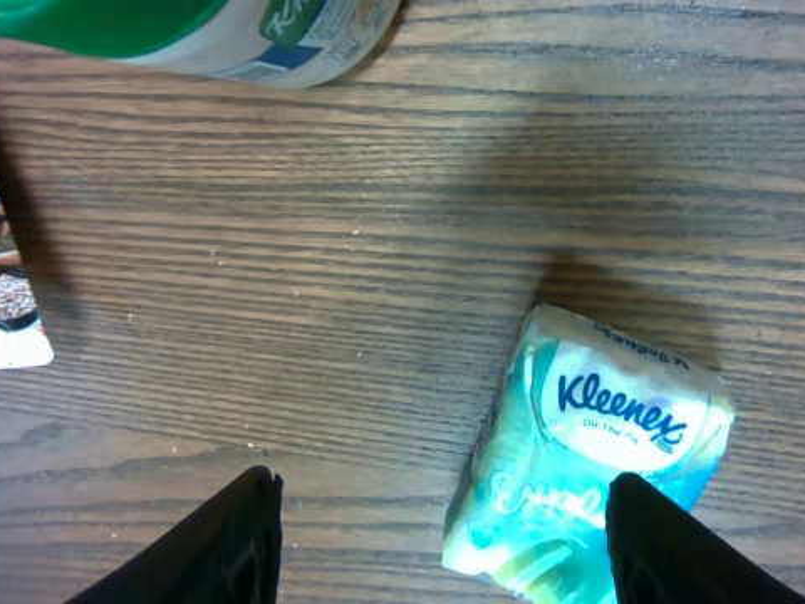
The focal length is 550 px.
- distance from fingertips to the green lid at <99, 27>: 8.9cm
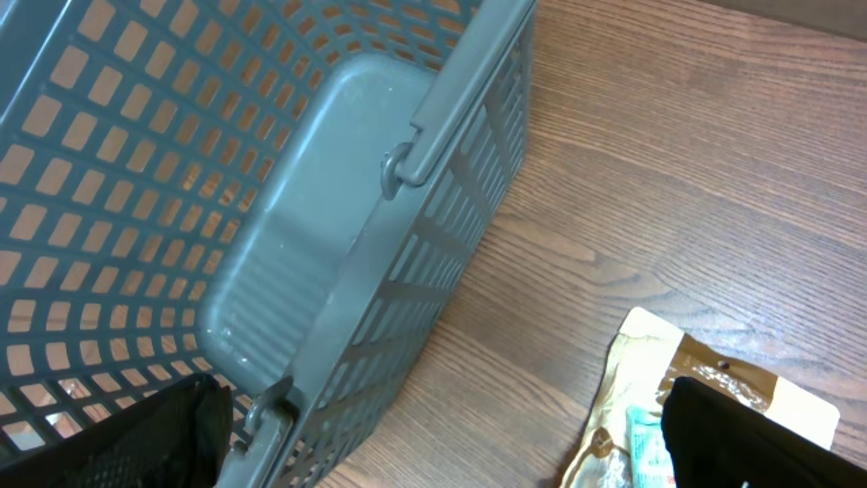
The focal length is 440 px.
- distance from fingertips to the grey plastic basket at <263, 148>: 40.4cm
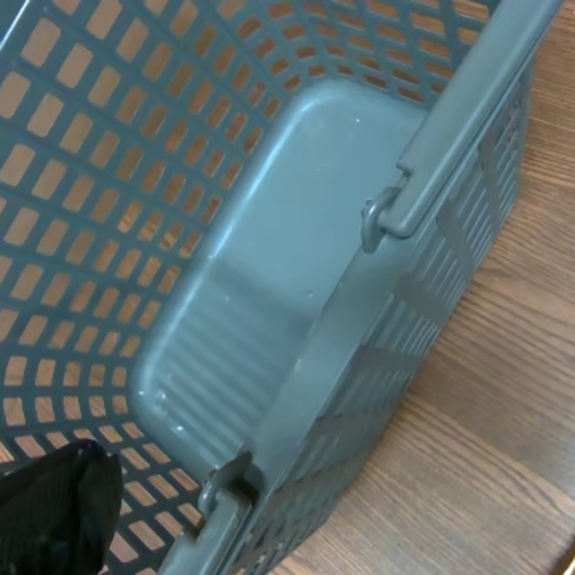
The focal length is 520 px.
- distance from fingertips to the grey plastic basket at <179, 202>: 38.8cm
